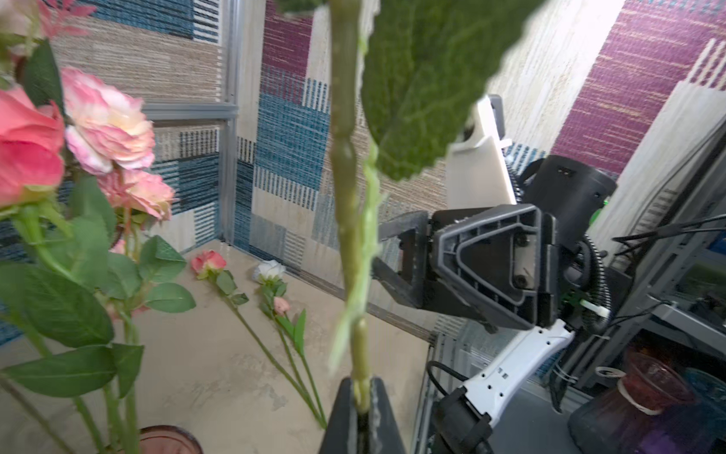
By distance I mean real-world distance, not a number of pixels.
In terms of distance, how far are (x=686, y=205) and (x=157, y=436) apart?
83.8 cm

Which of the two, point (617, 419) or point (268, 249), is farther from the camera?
point (268, 249)

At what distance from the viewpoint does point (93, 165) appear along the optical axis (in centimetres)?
18.3

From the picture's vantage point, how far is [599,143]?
1.774 ft

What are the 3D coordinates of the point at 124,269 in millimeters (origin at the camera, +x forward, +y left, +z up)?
(238, 195, -33)

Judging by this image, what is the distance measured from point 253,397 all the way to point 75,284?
1.460 feet

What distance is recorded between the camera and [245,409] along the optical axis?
1.666 feet

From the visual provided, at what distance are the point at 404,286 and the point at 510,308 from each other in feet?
0.215

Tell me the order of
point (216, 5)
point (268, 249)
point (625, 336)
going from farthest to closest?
point (268, 249)
point (216, 5)
point (625, 336)

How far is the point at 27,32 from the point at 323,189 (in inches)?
24.28

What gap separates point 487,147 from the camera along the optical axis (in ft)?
0.652

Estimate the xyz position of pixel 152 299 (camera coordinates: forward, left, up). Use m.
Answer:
(0.249, 0.180, -0.058)

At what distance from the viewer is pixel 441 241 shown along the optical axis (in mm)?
131

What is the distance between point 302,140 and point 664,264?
2.670 feet

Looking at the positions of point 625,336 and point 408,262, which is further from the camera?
point 625,336

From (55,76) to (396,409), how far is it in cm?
64.1

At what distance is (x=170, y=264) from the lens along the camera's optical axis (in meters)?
0.244

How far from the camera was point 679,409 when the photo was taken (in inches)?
20.55

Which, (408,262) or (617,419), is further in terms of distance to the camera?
(617,419)

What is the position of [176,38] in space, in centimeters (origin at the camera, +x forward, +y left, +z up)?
(62.2, 39.6, 37.5)

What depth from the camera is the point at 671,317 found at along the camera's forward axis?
21.67 inches

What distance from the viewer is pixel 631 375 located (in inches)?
20.90

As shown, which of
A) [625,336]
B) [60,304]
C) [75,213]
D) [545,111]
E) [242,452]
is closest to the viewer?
[60,304]
